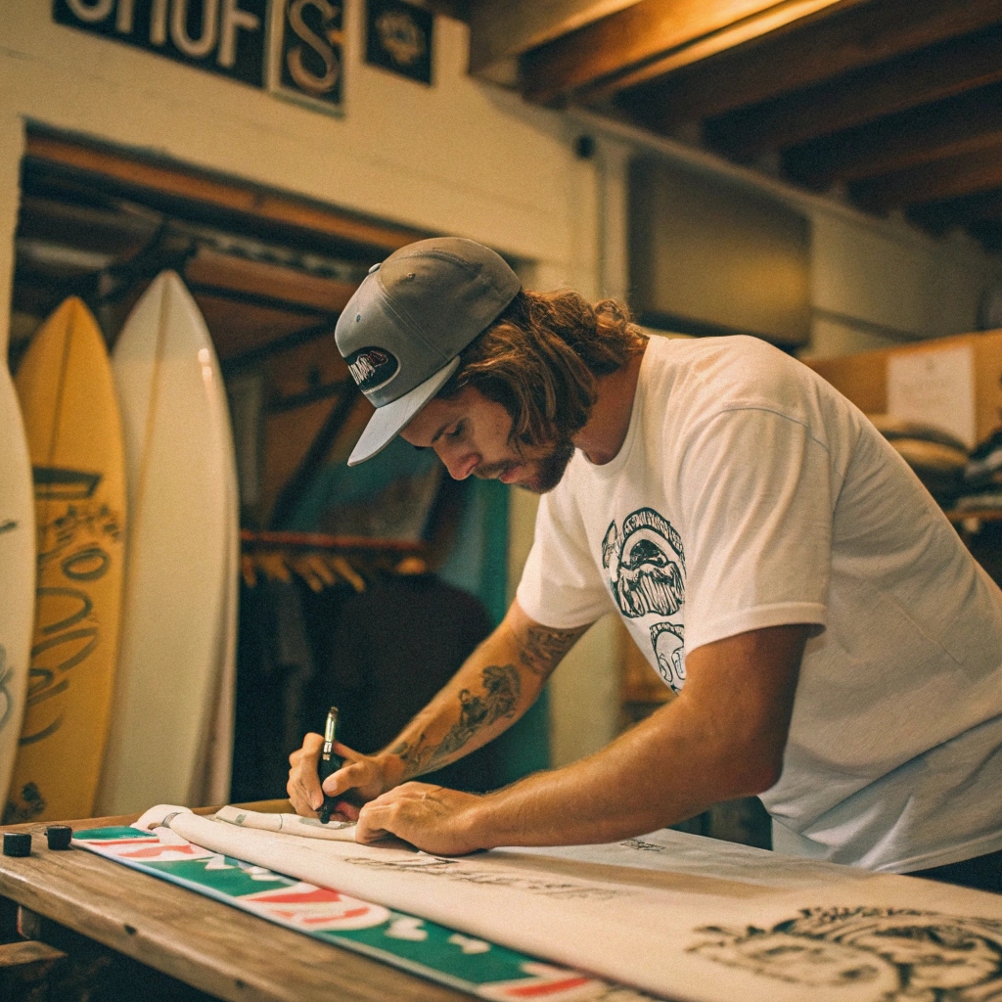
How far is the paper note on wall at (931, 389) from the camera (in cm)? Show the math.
Edge pixels: (967, 343), (967, 446)
Real size: about 33.5 cm
Apparent size = 446 - 343 = 103 px
Focal length: about 1080 px
Distance = focal length * real size / apparent size = 1080 * 33.5 / 103 = 351.3 cm
